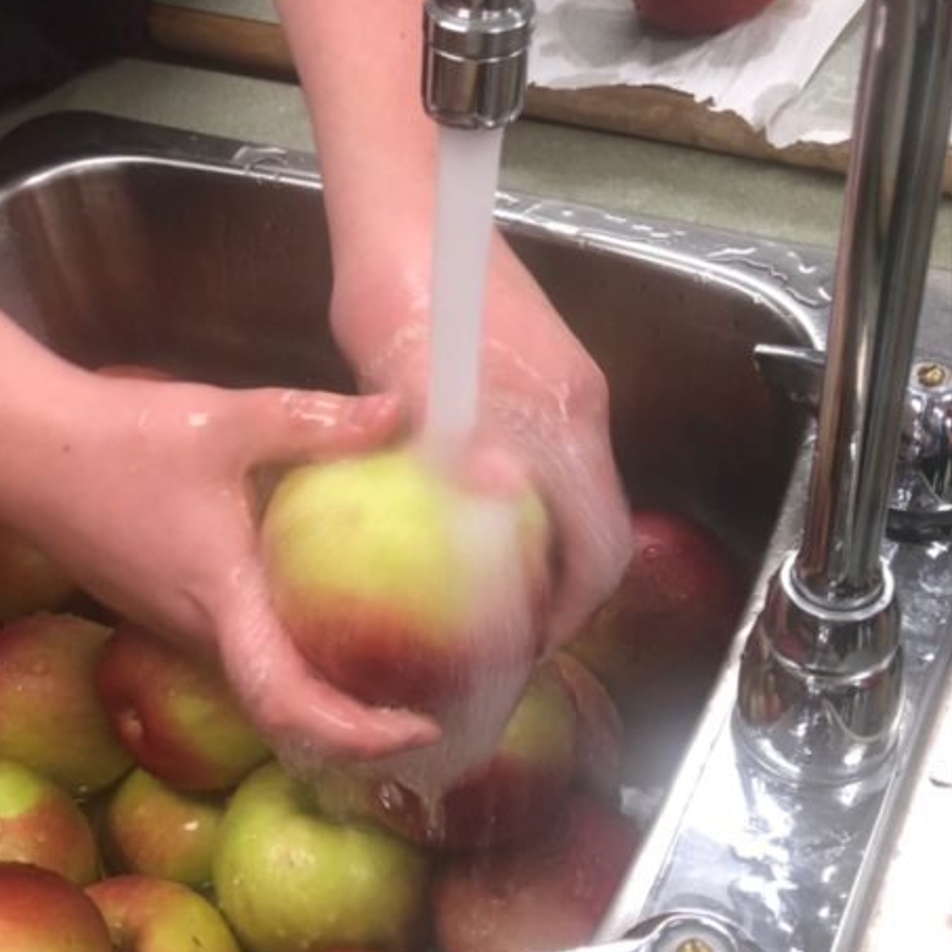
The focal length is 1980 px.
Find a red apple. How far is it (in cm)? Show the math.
Location: (404, 578)
Edge pixels: (261, 524), (534, 631)
Size in pixels = √((534 − 261)² + (631 − 524)²) = 293 px
Actual size ≈ 9.2 cm
Depth = focal length × actual size ÷ size in pixels = 1980 × 9.2 ÷ 293 = 62.2 cm
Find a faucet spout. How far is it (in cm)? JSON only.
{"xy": [896, 47], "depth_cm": 46.1}
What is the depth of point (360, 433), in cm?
63.4
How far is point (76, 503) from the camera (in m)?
0.683
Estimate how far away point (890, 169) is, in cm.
48.0
